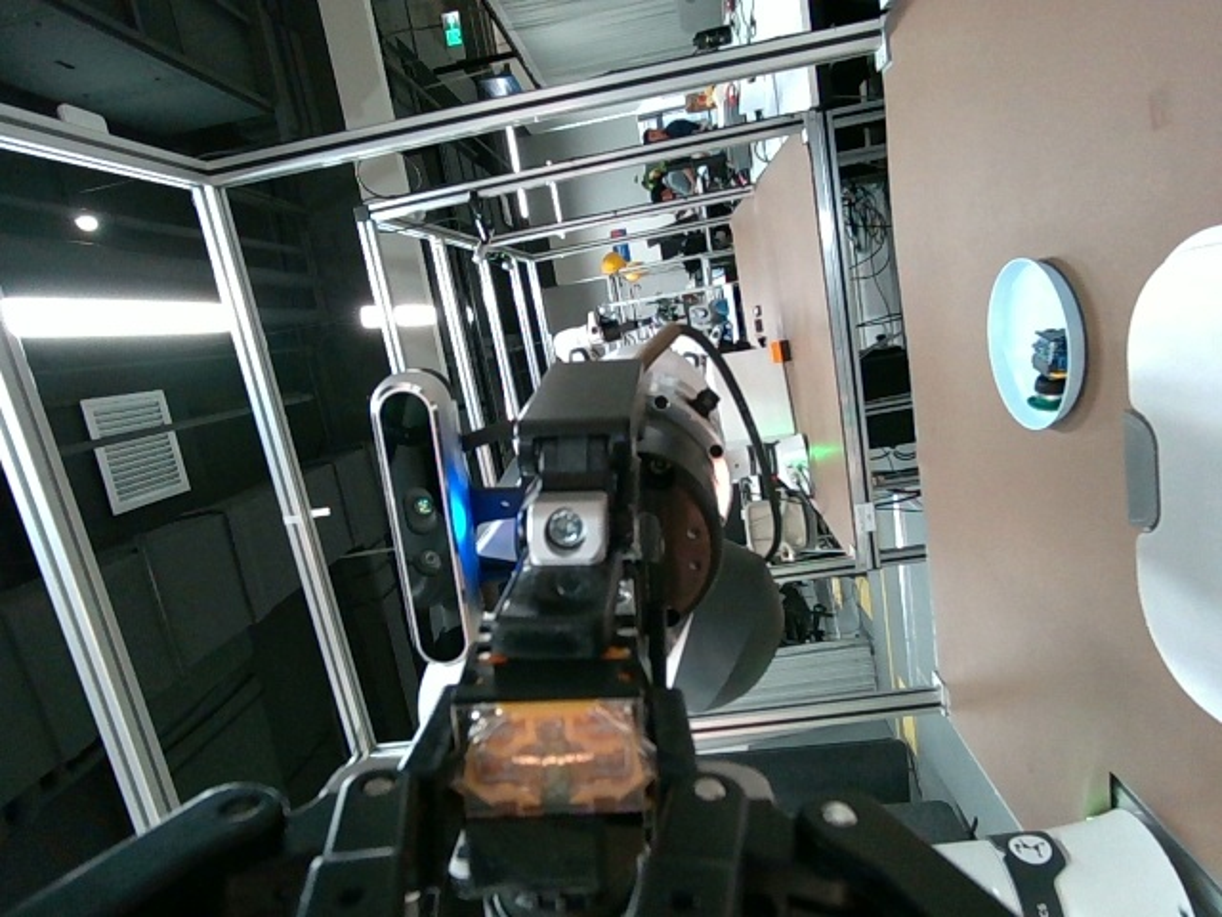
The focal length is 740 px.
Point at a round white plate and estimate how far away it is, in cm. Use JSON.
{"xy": [1033, 300], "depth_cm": 76.5}
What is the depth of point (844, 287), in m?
1.838
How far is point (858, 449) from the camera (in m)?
1.893
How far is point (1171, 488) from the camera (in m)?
0.362
